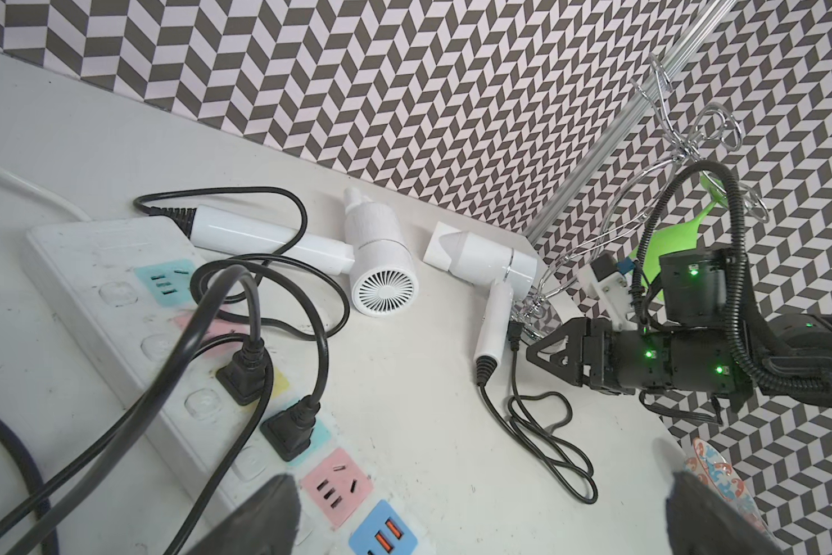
**Is it the black plug located at (290, 427) or the white blow dryer located at (372, 256) that's farther from the camera? Use a full sentence.**
Of the pair the black plug located at (290, 427) and the white blow dryer located at (372, 256), the one farther out is the white blow dryer.

**Compared to 7 centimeters, is the black plug located at (290, 427) wider?**
No

**How far is the white blow dryer located at (372, 256) away from the black plug located at (290, 427)? (in cm) Use a full sentence.**
The actual distance between the white blow dryer located at (372, 256) and the black plug located at (290, 427) is close to 18.3 centimeters.

